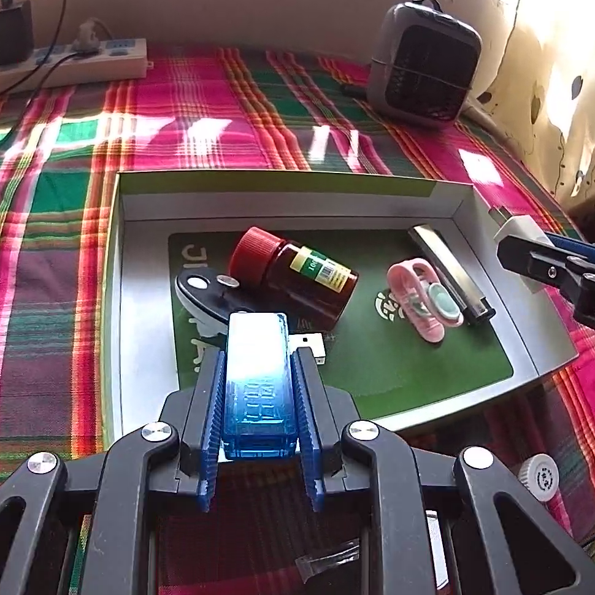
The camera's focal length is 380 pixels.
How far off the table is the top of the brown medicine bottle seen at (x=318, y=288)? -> 1.3 inches
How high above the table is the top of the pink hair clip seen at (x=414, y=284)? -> 1.0 inches
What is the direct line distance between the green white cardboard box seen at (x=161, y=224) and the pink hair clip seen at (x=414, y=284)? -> 5.7 inches
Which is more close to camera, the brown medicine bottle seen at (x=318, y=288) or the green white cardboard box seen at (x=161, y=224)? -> the brown medicine bottle
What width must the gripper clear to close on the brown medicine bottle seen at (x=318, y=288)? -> 1.1 inches
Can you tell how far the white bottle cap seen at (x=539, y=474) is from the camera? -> 4.9 inches
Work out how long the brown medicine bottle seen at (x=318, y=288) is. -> 2.2 inches
